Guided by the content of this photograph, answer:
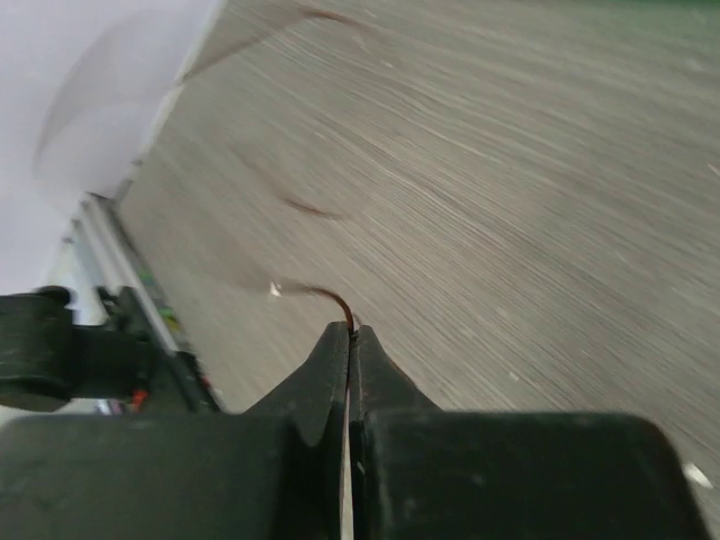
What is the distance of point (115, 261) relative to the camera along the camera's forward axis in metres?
0.559

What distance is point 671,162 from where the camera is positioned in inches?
8.91

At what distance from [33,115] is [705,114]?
2.165 ft

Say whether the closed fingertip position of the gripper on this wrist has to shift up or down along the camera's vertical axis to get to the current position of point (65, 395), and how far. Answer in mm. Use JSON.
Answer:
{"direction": "down", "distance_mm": 80}

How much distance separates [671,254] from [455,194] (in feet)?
0.395

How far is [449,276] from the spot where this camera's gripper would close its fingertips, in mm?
150

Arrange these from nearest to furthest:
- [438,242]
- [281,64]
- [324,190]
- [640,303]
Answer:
[640,303] < [438,242] < [324,190] < [281,64]

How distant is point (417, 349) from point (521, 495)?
10.30 inches

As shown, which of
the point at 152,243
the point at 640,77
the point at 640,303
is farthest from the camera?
the point at 152,243

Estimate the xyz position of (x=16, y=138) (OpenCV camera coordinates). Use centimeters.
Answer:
(-41.1, -15.7, 57.6)

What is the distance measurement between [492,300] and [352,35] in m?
0.251

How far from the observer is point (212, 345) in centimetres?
41.5

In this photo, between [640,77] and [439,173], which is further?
[439,173]

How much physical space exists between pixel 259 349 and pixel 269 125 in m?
0.198

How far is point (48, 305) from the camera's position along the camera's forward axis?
379 mm

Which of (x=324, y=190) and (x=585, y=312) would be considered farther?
(x=324, y=190)

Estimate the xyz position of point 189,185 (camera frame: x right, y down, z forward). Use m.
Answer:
(-0.175, -0.087, 0.498)

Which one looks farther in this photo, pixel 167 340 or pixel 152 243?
pixel 152 243

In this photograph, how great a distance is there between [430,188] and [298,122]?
0.509 ft

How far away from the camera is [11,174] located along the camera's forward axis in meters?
0.594

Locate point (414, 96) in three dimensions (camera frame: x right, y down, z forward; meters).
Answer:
(0.038, -0.119, 0.335)

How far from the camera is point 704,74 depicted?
226mm

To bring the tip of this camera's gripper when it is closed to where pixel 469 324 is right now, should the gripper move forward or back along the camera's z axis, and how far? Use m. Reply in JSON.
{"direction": "forward", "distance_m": 0.123}

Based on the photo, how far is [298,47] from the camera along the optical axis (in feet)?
1.416

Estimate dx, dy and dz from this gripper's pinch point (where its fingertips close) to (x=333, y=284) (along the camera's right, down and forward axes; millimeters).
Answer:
(-15, -10, 194)

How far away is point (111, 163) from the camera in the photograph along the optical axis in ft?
2.150

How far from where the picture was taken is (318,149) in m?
0.385
